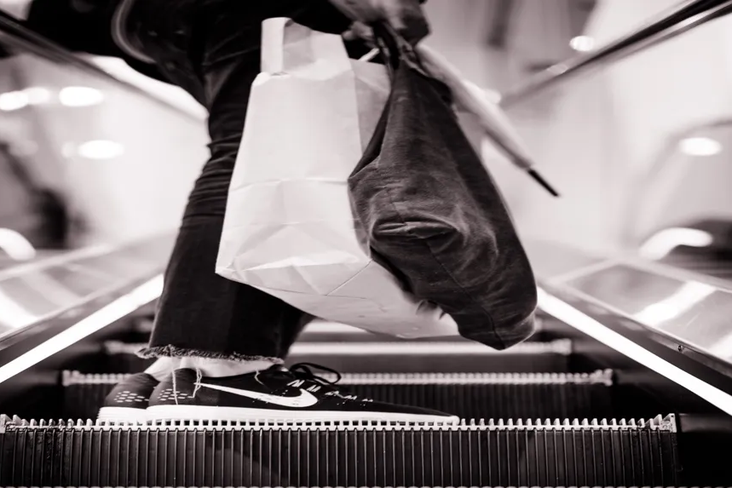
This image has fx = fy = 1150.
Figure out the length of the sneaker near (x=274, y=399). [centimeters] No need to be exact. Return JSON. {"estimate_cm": 27}
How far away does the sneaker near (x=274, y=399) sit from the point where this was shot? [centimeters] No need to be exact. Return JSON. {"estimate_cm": 104}
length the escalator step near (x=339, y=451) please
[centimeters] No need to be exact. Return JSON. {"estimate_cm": 59}
